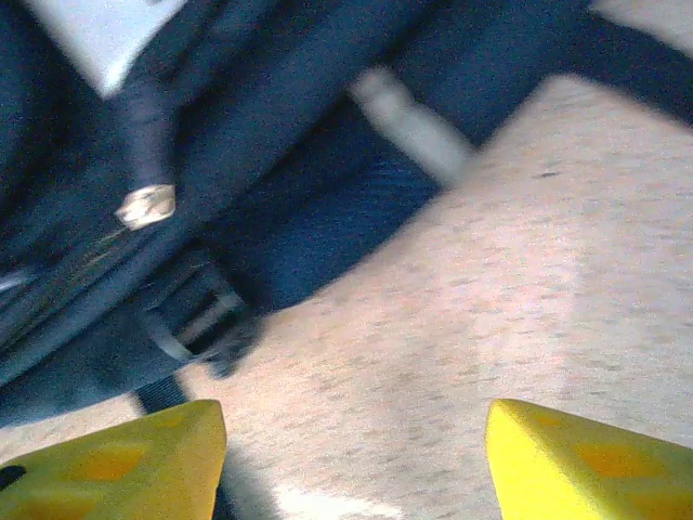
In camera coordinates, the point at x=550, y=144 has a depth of 177 mm.
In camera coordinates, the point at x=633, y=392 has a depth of 168 mm.
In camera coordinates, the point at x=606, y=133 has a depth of 174 mm.
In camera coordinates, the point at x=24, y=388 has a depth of 160 mm.
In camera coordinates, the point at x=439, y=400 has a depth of 178 mm.
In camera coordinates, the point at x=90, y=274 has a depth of 140 mm.
